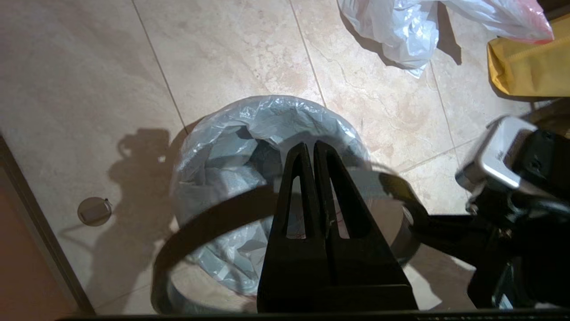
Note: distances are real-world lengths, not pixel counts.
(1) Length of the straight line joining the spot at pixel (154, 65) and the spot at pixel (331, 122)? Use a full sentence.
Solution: In the real scene, the spot at pixel (154, 65) and the spot at pixel (331, 122) are separated by 40.5 cm, point to point.
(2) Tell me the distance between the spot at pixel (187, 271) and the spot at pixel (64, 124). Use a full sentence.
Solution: The 3D distance between the spot at pixel (187, 271) and the spot at pixel (64, 124) comes to 38.2 cm.
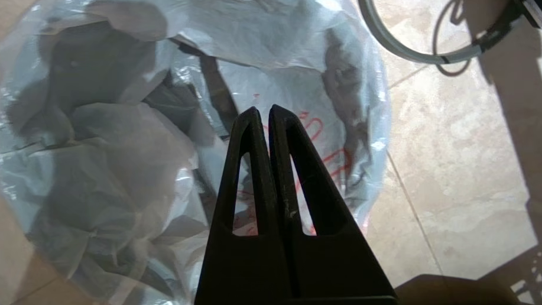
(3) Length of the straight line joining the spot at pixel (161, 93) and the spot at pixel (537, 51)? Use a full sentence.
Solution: In the real scene, the spot at pixel (161, 93) and the spot at pixel (537, 51) are separated by 54.8 cm, point to point.
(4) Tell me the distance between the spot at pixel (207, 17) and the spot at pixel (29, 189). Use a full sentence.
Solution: The 3D distance between the spot at pixel (207, 17) and the spot at pixel (29, 189) comes to 16.6 cm.
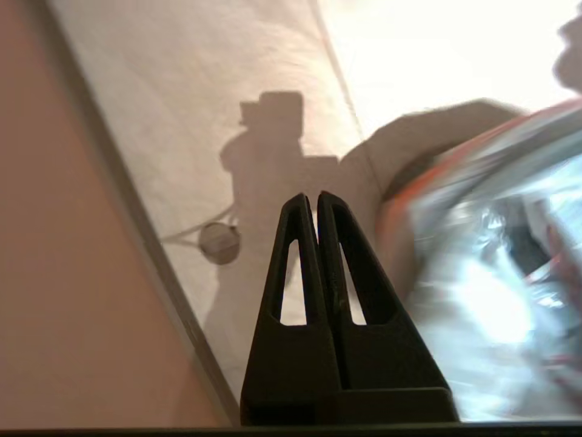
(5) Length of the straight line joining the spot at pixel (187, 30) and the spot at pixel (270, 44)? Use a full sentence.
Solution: In the real scene, the spot at pixel (187, 30) and the spot at pixel (270, 44) are separated by 10.3 cm, point to point.
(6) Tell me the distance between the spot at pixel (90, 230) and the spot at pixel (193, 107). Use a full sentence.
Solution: The 3D distance between the spot at pixel (90, 230) and the spot at pixel (193, 107) comes to 19.4 cm.
